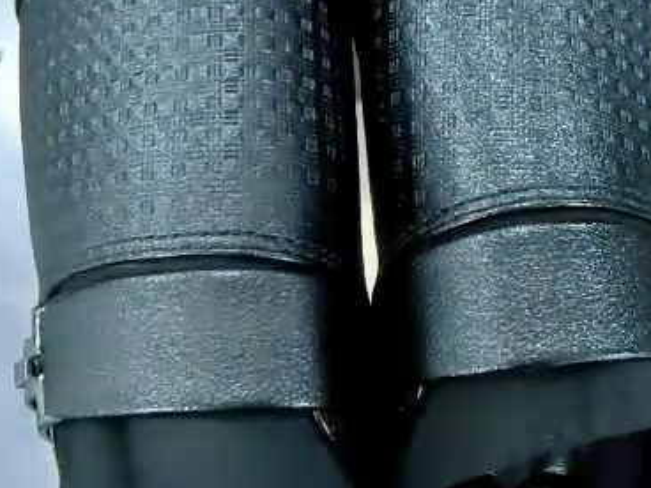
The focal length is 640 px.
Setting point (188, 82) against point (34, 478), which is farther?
point (34, 478)

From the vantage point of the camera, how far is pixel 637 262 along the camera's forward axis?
0.096m

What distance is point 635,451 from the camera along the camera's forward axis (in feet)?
0.333

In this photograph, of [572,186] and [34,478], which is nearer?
[572,186]

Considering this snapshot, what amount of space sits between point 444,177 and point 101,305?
60 mm

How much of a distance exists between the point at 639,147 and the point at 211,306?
0.254 ft

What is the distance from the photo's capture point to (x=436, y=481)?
9.6cm

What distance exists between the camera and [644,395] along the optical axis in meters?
0.093

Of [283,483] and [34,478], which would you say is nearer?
[283,483]

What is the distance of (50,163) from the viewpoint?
10.9cm

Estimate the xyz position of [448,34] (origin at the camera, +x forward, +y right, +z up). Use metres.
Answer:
(0.106, 0.021, 0.036)

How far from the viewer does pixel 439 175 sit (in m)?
0.106

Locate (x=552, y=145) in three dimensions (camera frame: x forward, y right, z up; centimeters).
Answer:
(10.0, 3.7, 1.6)

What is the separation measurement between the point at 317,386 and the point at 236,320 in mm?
16

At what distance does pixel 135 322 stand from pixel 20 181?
1.384m

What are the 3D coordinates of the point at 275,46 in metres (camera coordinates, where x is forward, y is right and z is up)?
(0.106, -0.009, 0.034)

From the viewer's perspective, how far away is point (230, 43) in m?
0.104

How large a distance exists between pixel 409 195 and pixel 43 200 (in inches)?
2.63

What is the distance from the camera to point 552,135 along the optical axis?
10.0cm

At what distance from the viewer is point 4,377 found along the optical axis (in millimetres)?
1284
